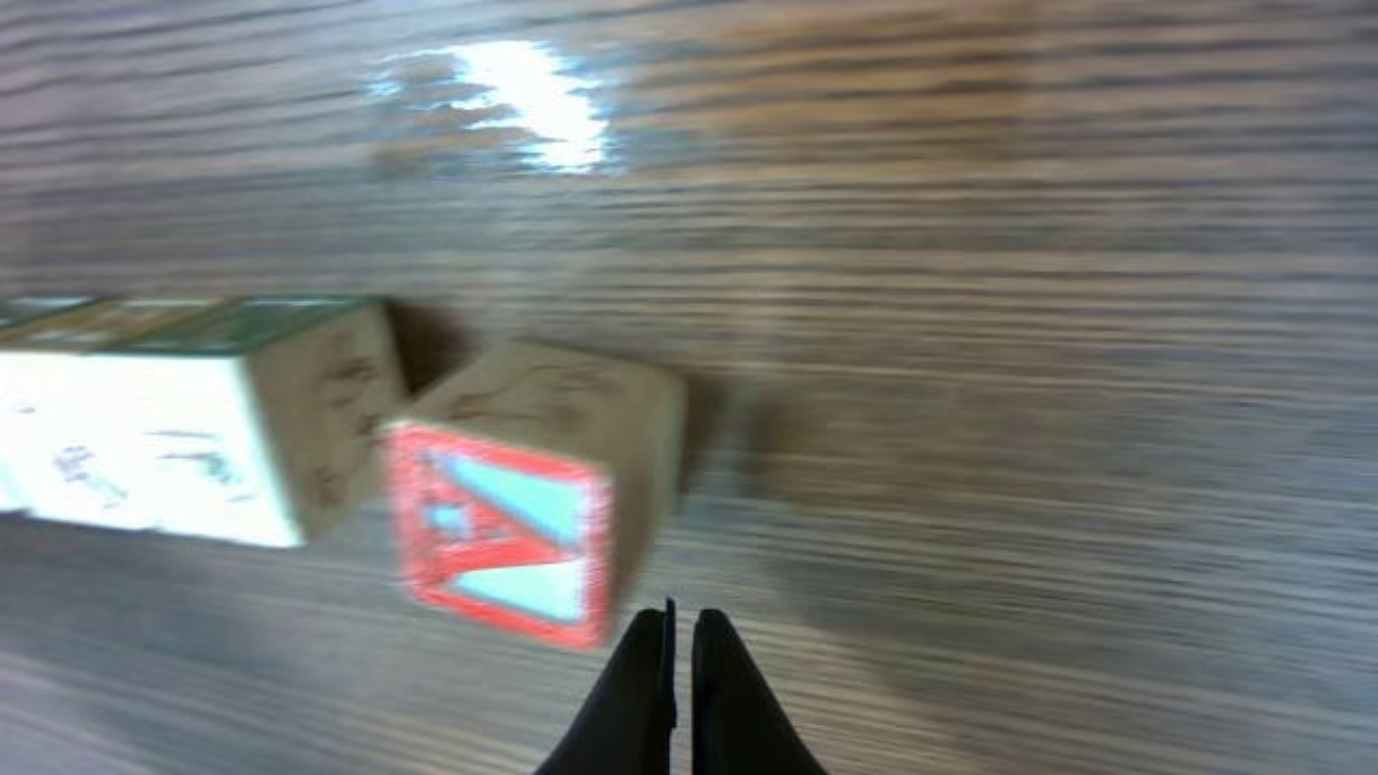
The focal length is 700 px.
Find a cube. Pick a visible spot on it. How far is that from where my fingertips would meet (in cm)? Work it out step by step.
Where the fingertips would meet: at (681, 641), depth: about 9.5 cm
Cube: at (532, 448), depth: about 8.2 cm
Ahead = object depth - fingertip depth = 8.2 - 9.5 = -1.3 cm
Right of the fingertips: about -1.7 cm
Down from the fingertips: about -2.7 cm
Total distance = sqrt(ahead^2 + right^2 + down^2) = sqrt((-1.3)^2 + (-1.7)^2 + (-2.7)^2) = 3.4 cm
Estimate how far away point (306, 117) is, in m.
0.106
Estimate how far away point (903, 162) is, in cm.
8.6
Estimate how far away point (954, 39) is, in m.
0.079
